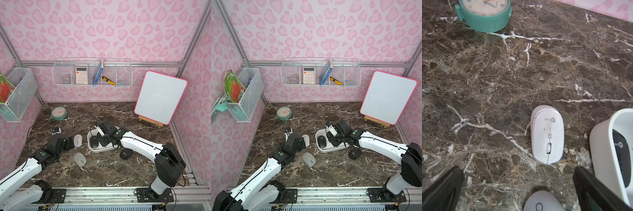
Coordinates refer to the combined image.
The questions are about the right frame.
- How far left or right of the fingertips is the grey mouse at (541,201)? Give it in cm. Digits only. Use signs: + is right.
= 3.4
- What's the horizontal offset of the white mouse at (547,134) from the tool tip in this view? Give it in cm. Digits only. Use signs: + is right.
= 4.9
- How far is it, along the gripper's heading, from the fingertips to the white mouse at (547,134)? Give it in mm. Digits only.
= 95
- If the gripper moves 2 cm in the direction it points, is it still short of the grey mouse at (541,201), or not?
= Yes
